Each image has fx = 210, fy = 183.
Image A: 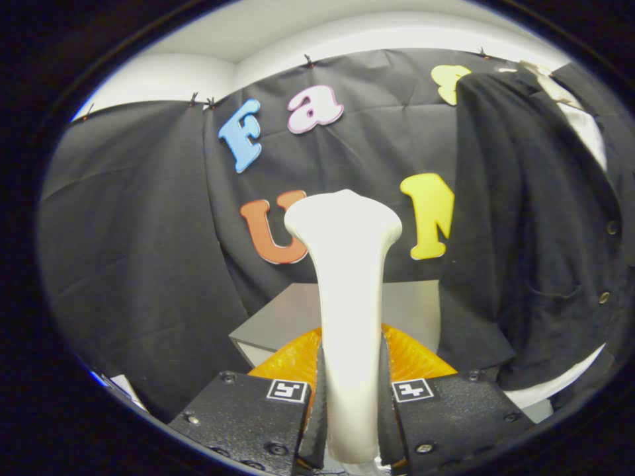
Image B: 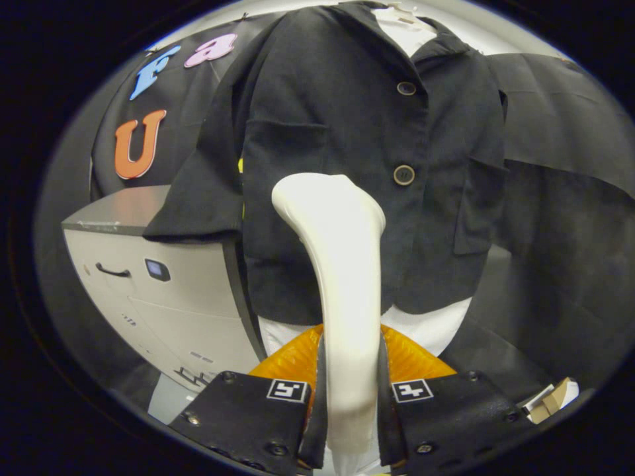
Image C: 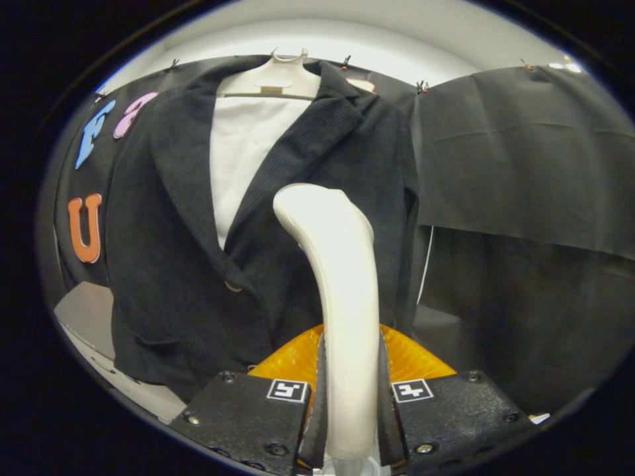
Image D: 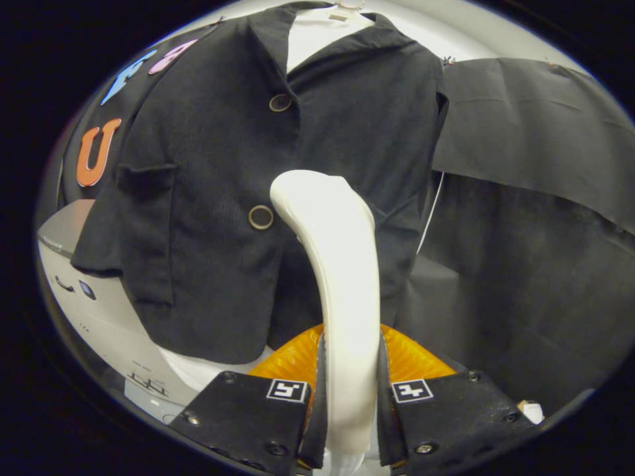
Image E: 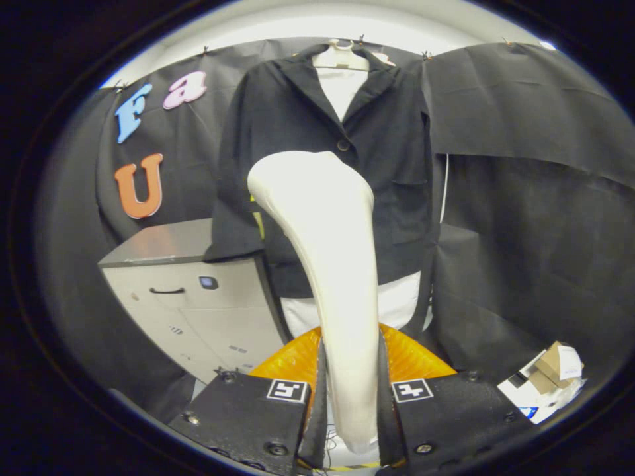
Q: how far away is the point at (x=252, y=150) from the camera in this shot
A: 263 millimetres
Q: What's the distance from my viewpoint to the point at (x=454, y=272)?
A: 876 millimetres
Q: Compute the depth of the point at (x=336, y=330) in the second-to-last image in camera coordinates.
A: 107 millimetres
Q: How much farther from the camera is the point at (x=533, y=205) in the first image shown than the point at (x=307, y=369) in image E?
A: 59 millimetres
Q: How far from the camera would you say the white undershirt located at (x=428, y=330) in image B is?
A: 272 millimetres
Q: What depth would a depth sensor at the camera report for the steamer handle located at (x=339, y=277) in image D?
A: 118 millimetres
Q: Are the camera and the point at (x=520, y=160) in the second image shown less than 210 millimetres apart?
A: no
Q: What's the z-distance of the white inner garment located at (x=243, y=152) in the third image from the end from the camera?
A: 172 millimetres
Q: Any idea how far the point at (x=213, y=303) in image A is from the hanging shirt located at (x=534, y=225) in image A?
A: 986 millimetres
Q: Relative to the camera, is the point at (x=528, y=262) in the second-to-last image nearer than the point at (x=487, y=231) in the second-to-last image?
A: yes
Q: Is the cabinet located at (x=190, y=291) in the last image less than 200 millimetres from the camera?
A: no
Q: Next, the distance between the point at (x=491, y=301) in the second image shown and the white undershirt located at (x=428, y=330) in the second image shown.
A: 671 millimetres
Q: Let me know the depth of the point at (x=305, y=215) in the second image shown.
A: 133 millimetres
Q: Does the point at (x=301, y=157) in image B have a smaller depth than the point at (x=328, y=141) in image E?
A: yes
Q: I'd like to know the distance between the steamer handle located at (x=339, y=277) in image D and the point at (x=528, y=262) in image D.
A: 647 millimetres
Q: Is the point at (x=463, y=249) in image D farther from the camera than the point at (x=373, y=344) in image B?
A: yes
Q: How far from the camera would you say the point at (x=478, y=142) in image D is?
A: 482 millimetres
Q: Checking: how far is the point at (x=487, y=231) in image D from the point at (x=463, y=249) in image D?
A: 133 millimetres
